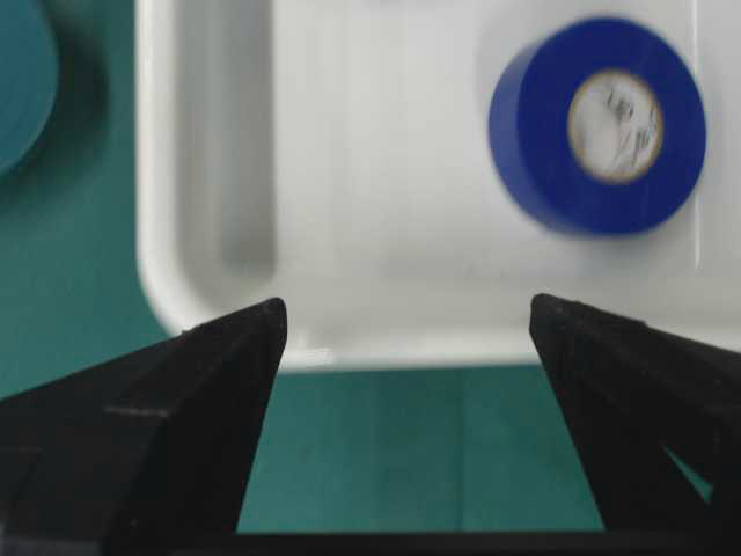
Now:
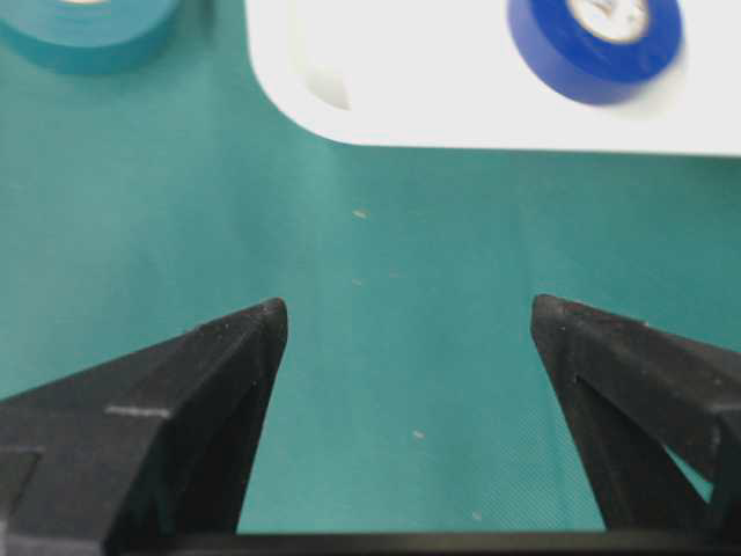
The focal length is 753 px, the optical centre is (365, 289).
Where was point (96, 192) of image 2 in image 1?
out of view
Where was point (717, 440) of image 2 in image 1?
on the gripper
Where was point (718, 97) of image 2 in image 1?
[726, 231]
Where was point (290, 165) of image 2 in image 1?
hidden
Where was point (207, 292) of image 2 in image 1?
hidden
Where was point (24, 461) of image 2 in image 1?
on the gripper
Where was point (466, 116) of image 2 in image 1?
[419, 256]
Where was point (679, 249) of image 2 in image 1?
hidden
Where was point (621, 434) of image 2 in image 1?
on the gripper
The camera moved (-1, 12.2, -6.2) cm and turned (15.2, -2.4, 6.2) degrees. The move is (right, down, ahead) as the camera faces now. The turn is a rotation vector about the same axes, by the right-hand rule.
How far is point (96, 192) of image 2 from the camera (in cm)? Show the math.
Match in image 1: out of view, so can't triangulate
Estimated depth ≈ 25.8 cm
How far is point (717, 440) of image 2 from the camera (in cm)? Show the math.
Match in image 1: it moves with the camera, so can't triangulate
Estimated depth ≈ 8.5 cm
